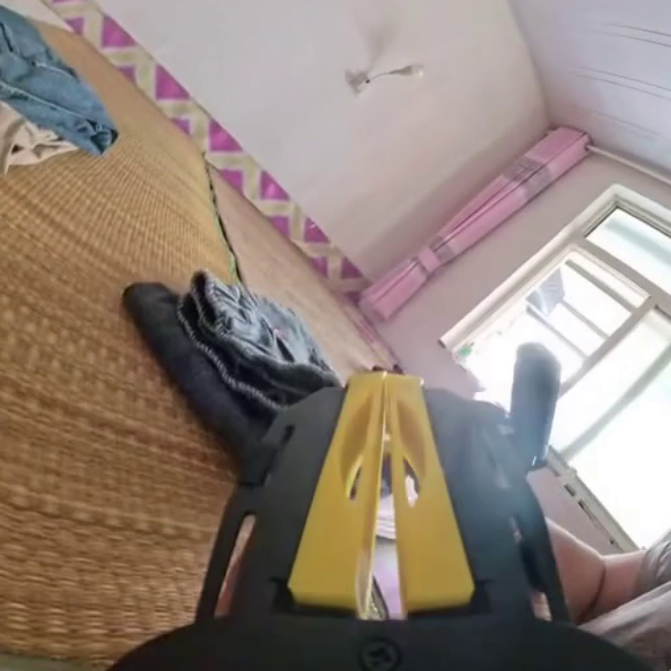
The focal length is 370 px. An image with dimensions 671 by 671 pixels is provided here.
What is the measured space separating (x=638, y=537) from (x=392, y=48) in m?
4.276

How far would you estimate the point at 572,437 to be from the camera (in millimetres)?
2404

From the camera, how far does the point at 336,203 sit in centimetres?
333.1

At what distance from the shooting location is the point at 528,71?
302.7 cm

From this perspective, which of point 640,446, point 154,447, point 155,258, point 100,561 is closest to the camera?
point 100,561

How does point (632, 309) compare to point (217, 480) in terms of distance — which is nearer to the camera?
point (217, 480)

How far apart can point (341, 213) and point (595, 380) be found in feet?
8.817

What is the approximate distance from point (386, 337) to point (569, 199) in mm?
2432

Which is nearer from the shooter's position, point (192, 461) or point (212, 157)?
point (192, 461)

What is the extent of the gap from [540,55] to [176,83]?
3.547m

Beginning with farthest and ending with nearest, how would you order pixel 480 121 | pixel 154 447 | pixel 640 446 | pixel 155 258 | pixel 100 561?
pixel 480 121, pixel 640 446, pixel 155 258, pixel 154 447, pixel 100 561

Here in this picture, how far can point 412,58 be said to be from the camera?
268.9 centimetres

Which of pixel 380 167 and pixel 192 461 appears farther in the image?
pixel 380 167

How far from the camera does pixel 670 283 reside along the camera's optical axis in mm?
2456

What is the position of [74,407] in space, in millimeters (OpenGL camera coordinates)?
(-234, -57, -283)

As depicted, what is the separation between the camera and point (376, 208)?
3.493 m

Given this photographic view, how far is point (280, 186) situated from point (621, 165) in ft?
11.947

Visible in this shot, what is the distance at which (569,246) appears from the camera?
10.327 ft

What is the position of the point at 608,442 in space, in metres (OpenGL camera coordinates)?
(2.050, -0.786, -2.215)

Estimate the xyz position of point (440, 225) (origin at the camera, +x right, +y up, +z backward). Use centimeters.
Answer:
(110.9, 121.3, -383.7)

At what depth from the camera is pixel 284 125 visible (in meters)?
2.768

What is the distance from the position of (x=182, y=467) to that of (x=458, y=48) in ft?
12.690

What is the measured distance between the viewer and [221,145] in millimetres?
2675
